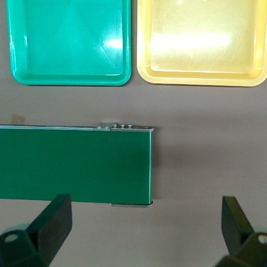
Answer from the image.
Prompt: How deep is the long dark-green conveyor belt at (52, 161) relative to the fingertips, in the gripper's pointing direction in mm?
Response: 335 mm in the pointing direction.

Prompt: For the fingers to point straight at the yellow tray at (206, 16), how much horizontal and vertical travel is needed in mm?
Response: 98 mm right and 206 mm up should do it.

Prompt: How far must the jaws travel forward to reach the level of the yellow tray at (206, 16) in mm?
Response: 382 mm along the approach axis.

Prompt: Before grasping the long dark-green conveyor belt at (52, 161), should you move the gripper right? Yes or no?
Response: No

